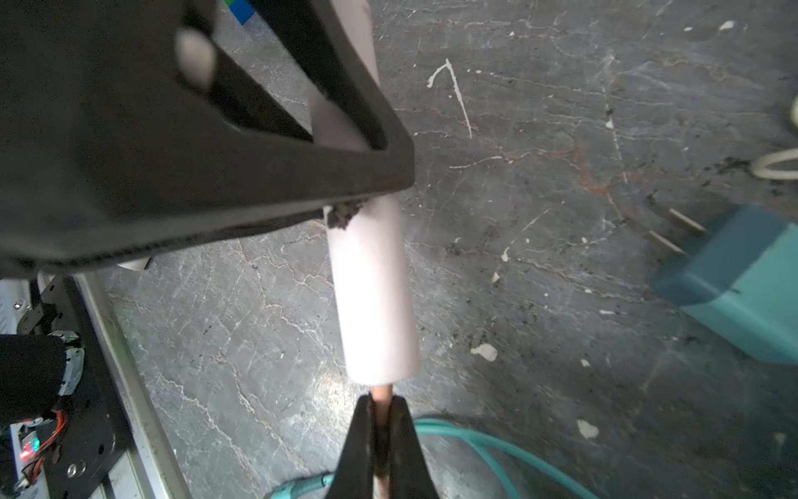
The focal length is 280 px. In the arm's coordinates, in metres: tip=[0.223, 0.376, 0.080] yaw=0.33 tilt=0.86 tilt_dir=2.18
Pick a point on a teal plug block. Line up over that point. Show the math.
Teal plug block: pixel (708, 277)
Spot straight below the gripper: (386, 409)
Offset right in the image: about 0.120 m
Offset up in the image: about 0.044 m
Image right, in the arm's axes = (cos(yaw), sin(yaw)) = (cos(0.33), sin(0.33)) = (0.946, 0.324)
Image up, in the arm's axes = (-sin(yaw), cos(yaw)) = (-0.324, 0.946)
Move = offset right * image right + offset up * image up = 0.120 * (0.946, 0.324) + 0.044 * (-0.324, 0.946) = (0.099, 0.081) m
Goal = tip + move = (0.223, 0.376) + (0.099, 0.081) = (0.322, 0.457) m
Length of the move = sqrt(0.099^2 + 0.081^2) = 0.128 m
Lined up already (within 0.02 m)? 0.128 >= 0.02, so no
